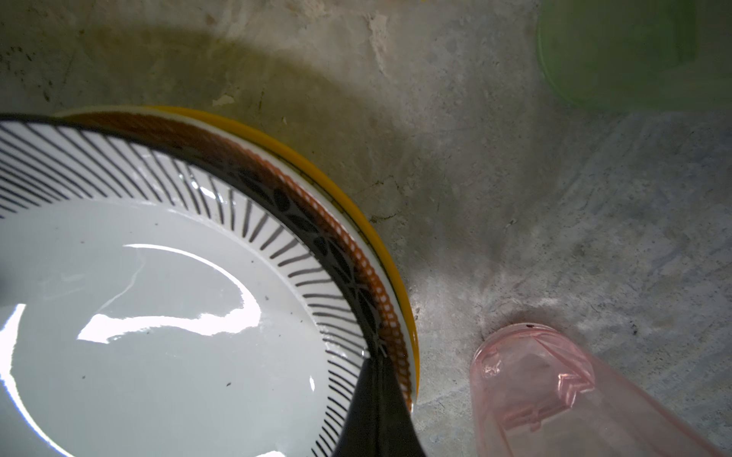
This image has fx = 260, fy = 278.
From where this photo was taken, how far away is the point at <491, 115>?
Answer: Approx. 120 mm
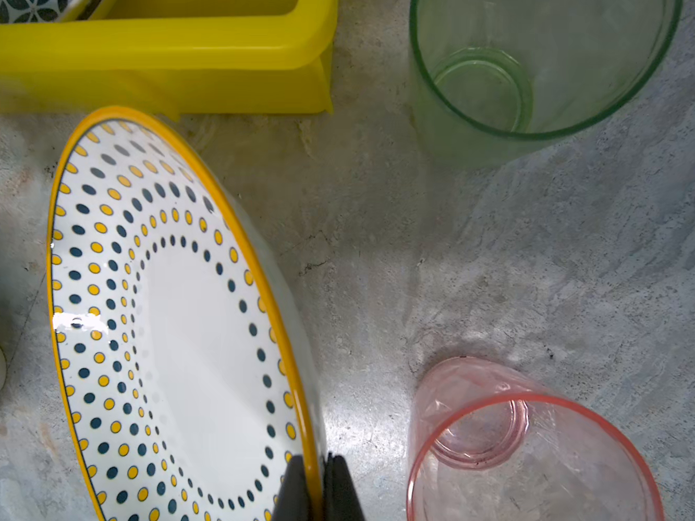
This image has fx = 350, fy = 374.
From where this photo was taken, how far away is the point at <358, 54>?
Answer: Approx. 221 mm
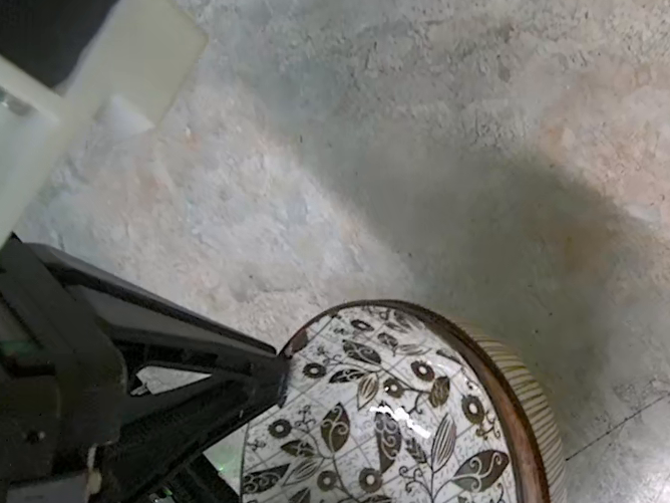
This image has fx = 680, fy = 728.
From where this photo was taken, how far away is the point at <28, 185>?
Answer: Approx. 161 mm
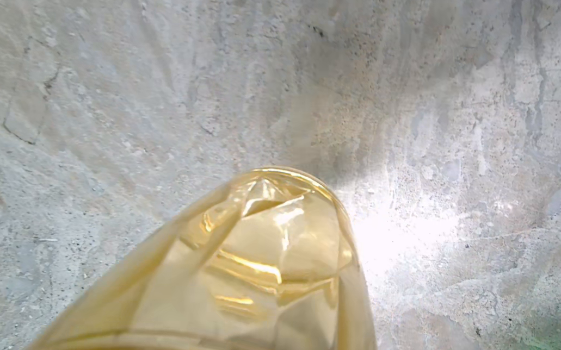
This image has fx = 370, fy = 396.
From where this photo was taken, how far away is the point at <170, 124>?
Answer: Approx. 223 mm
